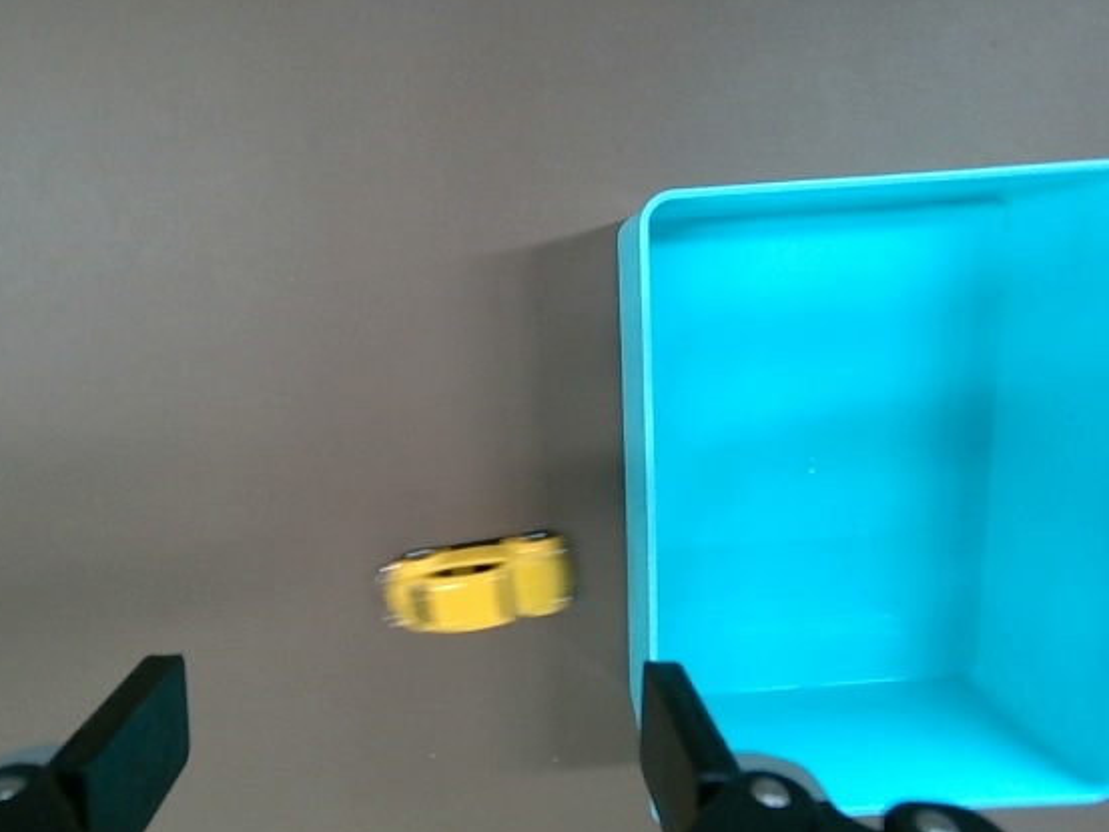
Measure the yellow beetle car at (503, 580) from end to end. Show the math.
Physical size ≈ 11.5 cm
Opposite edges: (384, 598), (571, 571)
Apparent size = √((571 − 384)² + (598 − 571)²) = 189 px
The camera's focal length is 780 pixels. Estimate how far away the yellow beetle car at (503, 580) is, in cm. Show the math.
Distance from the camera = focal length × physical size / apparent size = 780 × 11.5 / 189 = 47.5 cm
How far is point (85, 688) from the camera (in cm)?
48.5
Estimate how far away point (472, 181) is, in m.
0.430
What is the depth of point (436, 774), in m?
0.499
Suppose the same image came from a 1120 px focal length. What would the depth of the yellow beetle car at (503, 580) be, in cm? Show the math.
Distance from the camera = focal length × physical size / apparent size = 1120 × 11.5 / 189 = 68.1 cm
